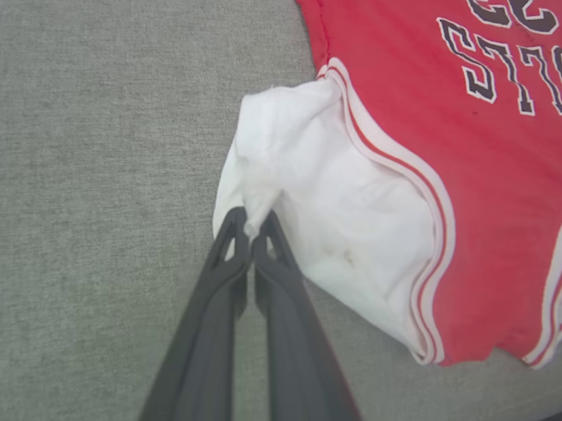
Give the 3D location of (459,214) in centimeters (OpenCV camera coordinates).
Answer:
(9.1, 0.2, 17.4)

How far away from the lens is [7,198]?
13.1 centimetres

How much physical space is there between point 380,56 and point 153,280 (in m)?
0.18

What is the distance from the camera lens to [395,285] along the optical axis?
0.15 meters

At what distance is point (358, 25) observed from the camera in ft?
0.68

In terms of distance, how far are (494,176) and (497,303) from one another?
0.07 metres

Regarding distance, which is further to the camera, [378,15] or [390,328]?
[378,15]

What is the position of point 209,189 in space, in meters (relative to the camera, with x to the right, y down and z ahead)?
(-0.033, -0.010, 0.153)

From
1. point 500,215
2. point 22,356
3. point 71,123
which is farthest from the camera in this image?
point 500,215

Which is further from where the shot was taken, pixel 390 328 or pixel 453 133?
pixel 453 133

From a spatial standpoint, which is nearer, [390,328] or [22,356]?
[22,356]

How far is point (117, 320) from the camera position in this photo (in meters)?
0.13

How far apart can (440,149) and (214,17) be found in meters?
0.15

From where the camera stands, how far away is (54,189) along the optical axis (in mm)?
137

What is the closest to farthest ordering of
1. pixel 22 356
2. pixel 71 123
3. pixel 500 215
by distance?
pixel 22 356 → pixel 71 123 → pixel 500 215

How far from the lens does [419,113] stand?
0.639 feet

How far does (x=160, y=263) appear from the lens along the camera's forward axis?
0.459 ft

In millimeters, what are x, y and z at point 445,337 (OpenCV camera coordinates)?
(75, 59, 158)

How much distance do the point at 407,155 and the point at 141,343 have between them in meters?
0.15

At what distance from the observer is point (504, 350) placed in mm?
177

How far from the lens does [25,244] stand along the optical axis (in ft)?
0.42

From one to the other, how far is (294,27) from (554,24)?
0.23 m

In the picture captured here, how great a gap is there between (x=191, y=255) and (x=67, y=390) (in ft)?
0.22
